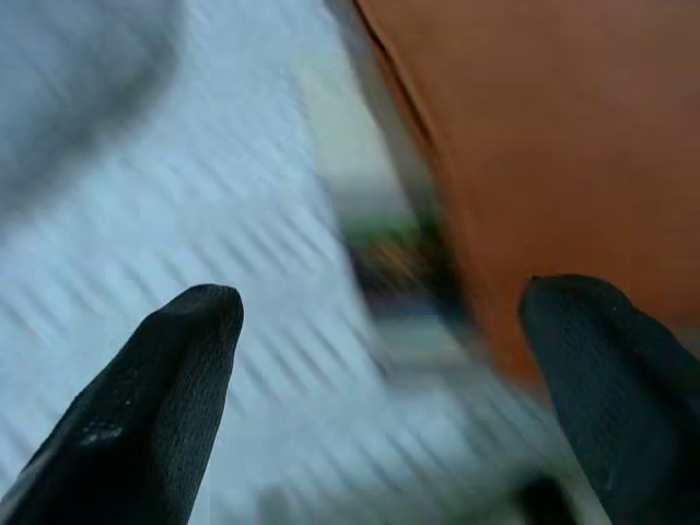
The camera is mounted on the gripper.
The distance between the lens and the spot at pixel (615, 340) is 69 millimeters.
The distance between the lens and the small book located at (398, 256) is 272 millimeters.
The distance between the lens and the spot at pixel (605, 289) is 82 millimeters.
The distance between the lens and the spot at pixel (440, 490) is 219 millimeters.
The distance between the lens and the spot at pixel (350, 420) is 229 millimeters.
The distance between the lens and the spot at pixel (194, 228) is 280 millimeters.
